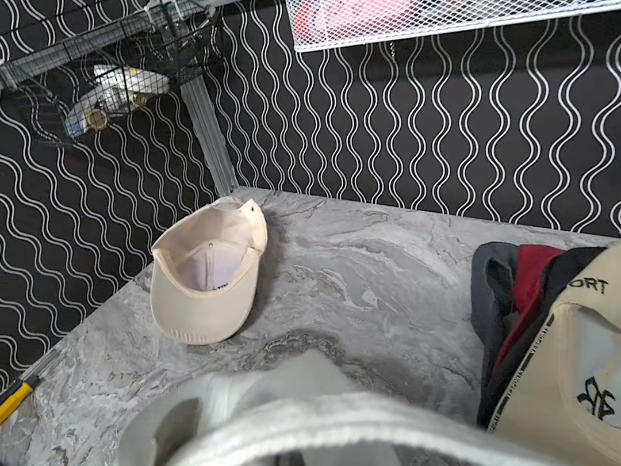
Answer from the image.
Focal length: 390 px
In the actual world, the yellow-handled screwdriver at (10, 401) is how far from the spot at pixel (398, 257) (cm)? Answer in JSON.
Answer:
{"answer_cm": 66.1}
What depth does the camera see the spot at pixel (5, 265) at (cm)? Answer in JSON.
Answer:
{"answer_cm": 63.4}
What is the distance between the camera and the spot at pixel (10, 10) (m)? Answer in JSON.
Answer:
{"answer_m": 0.592}
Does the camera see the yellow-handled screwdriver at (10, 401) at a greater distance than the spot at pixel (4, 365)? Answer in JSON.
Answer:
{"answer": false}
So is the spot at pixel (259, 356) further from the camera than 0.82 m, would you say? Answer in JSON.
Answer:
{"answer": false}
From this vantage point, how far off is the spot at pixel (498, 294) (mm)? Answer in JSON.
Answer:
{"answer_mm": 432}
